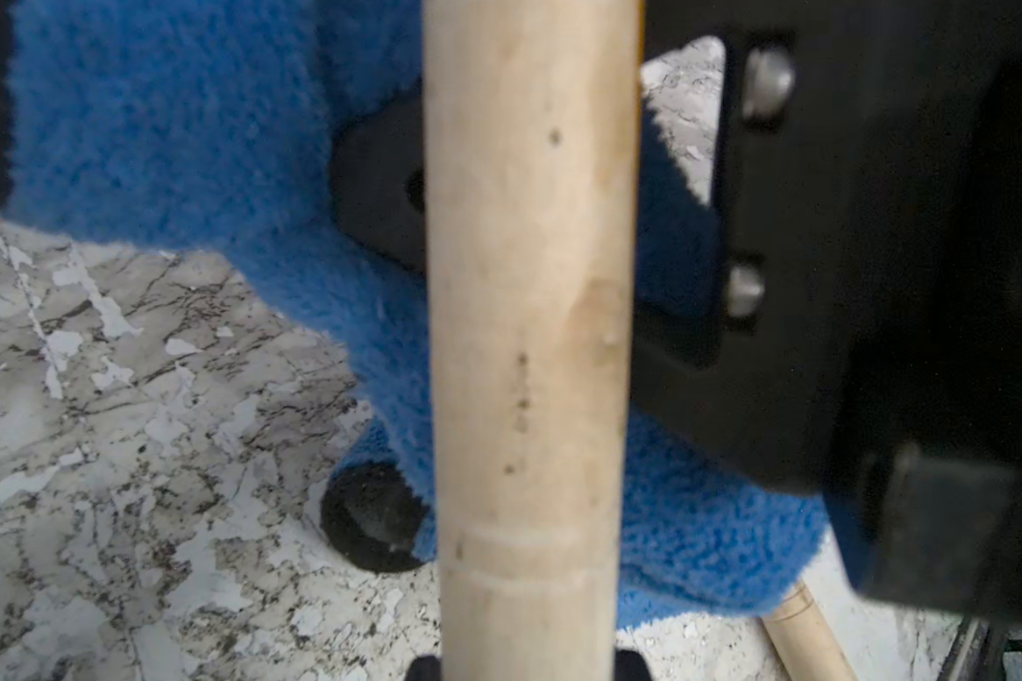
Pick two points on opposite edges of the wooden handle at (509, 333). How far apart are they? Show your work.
Actual size ≈ 2.1 cm
Opposite edges: (431, 333), (629, 333)
Apparent size = 629 - 431 = 198 px
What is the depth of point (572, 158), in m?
0.054
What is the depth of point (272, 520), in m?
0.178
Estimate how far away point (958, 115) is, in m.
0.055
